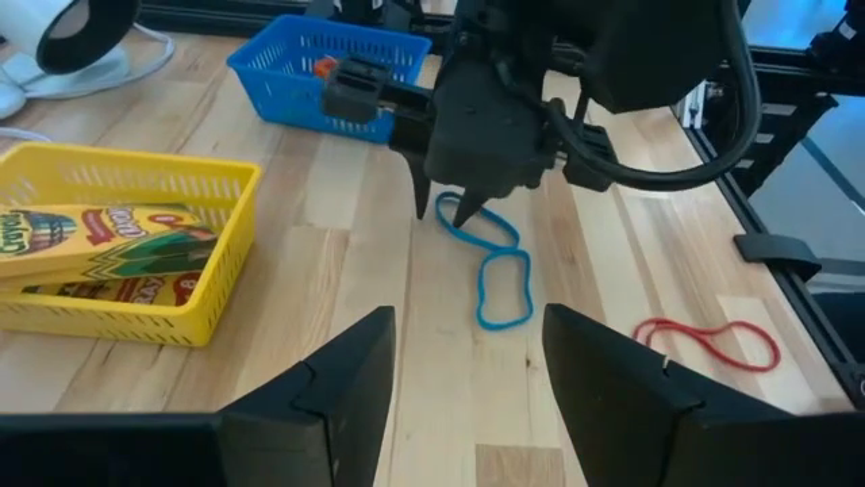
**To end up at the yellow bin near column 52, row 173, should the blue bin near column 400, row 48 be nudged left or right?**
Left.

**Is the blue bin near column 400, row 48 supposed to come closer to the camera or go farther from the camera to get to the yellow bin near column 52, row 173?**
Closer.

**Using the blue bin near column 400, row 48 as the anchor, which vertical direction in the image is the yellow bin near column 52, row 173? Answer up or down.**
Down.

